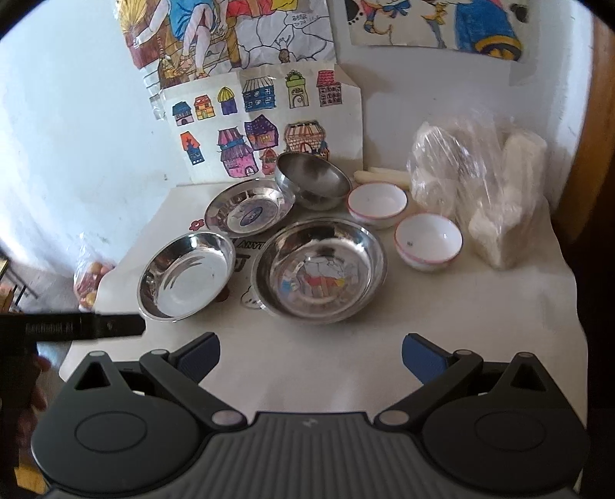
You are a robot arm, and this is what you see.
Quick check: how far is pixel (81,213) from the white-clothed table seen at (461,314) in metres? 1.225 m.
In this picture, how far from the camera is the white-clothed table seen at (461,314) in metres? 0.297 m.
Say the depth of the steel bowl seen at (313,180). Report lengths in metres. 0.459 m.
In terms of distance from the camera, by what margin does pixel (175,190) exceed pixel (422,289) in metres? 0.280 m.
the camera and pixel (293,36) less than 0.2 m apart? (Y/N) N.
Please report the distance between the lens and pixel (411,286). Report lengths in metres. 0.338 m.
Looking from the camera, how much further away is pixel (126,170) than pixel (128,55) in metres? 0.263 m.
